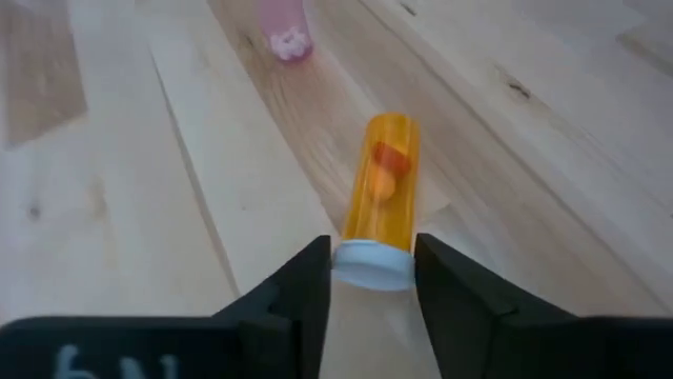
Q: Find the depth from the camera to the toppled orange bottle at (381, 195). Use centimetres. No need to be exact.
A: 12 centimetres
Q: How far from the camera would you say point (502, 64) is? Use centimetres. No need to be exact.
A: 16 centimetres
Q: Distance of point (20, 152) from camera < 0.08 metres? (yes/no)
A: no
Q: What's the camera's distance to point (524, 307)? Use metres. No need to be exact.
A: 0.06 metres
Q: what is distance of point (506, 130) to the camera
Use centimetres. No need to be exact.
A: 14 centimetres
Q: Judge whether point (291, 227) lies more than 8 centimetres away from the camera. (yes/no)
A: yes
